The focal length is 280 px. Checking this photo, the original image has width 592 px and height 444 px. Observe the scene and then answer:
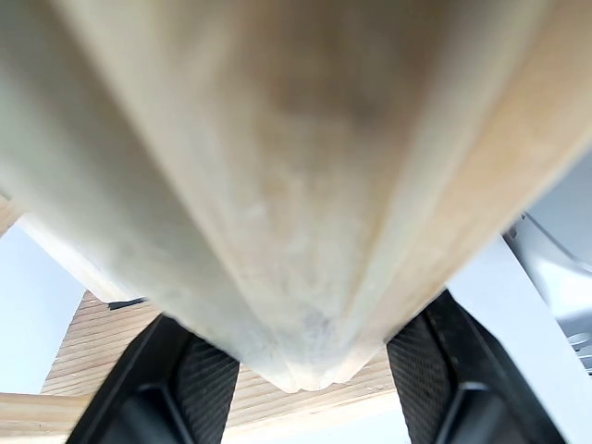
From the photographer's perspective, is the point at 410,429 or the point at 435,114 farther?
the point at 410,429

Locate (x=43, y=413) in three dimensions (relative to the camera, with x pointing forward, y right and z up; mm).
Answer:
(132, -126, -83)

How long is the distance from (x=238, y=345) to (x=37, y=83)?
0.205 feet

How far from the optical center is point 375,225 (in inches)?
1.94

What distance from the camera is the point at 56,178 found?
0.055 m

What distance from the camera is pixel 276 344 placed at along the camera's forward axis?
0.227 feet

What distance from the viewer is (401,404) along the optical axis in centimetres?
7.5

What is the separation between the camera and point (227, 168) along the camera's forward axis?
45 millimetres

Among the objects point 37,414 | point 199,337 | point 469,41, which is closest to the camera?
point 469,41

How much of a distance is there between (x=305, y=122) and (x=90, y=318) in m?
0.247

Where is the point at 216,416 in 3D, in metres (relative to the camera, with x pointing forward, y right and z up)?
(0.069, -0.022, -0.043)

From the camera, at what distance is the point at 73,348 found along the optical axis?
20.1cm

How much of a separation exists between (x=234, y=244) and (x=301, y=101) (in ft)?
0.089

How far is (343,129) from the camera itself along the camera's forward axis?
1.64 inches

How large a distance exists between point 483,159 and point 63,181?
0.245ft

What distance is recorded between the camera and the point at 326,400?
0.125 m

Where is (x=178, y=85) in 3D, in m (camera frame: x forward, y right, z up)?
(0.040, -0.018, 0.022)

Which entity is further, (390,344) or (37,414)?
(37,414)

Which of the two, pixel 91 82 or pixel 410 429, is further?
pixel 410 429

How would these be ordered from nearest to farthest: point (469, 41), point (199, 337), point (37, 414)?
point (469, 41), point (199, 337), point (37, 414)

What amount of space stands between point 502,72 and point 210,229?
0.167 feet

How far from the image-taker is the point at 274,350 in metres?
0.071
